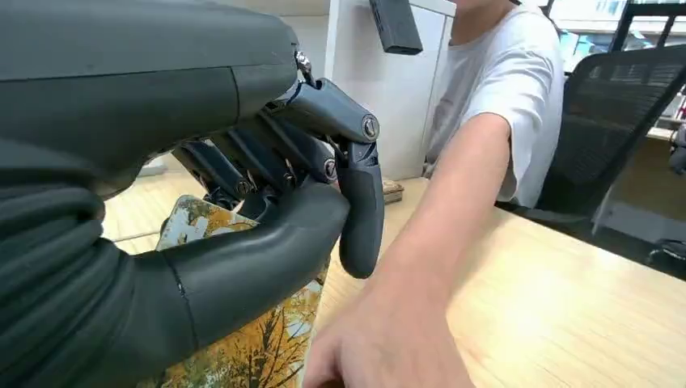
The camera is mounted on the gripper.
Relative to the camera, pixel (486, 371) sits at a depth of 8 inches.
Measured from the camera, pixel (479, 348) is 9 inches away.
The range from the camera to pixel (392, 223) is 15 inches.
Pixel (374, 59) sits 16 inches from the camera.
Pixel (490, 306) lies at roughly 11 inches from the camera.
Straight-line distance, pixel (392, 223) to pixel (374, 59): 8 inches.
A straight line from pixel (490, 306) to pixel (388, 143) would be 11 inches long.
